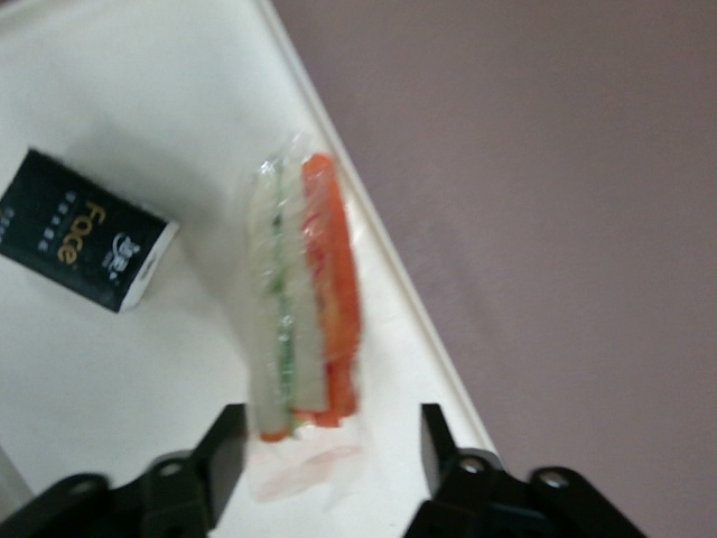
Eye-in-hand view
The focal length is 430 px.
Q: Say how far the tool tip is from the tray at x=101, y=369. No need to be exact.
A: ~6 in
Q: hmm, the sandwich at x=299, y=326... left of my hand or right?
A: Left
